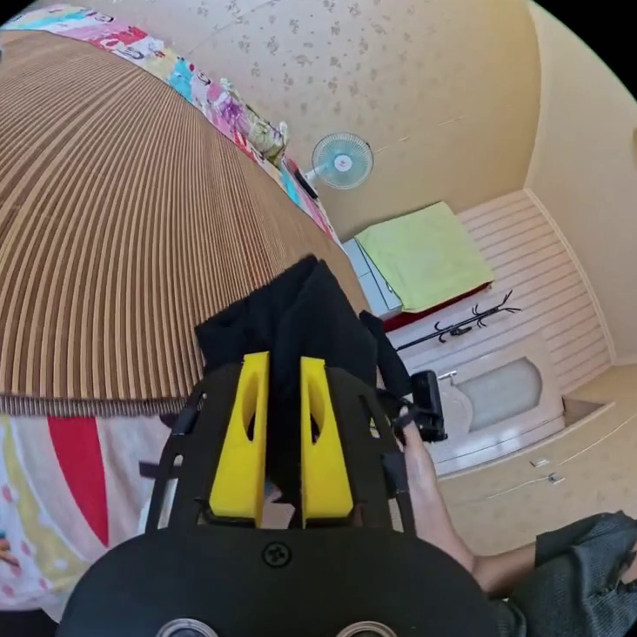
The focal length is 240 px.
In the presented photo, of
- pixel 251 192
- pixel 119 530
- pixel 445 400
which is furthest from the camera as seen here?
pixel 445 400

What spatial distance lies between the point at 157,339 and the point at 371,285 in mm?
2019

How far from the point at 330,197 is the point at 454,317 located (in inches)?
56.61

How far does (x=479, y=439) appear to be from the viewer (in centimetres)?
178.0

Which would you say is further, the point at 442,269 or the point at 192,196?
the point at 442,269

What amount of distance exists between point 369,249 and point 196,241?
2037 mm

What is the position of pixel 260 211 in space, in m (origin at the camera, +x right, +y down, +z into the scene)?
(-0.122, -0.244, 0.520)

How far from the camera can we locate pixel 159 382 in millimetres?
138

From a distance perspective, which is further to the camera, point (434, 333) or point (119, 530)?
point (434, 333)

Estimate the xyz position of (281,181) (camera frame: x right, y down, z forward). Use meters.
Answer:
(-0.130, -0.546, 0.898)

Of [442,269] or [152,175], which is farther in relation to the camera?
[442,269]

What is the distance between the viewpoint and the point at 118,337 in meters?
0.12

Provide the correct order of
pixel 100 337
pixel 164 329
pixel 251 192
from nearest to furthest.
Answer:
pixel 100 337, pixel 164 329, pixel 251 192

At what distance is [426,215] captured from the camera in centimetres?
210.8

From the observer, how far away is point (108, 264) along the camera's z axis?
0.451 ft

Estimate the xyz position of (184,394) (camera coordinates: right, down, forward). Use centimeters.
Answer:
(-9.5, 5.2, 15.1)

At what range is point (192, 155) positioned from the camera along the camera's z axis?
35.0cm

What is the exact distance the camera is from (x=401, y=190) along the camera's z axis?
189.8 centimetres

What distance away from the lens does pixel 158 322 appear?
161 mm

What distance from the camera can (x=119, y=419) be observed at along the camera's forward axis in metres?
0.10

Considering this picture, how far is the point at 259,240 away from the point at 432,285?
1852 millimetres

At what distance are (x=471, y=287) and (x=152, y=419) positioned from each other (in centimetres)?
227.4

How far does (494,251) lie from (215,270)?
2.68 meters
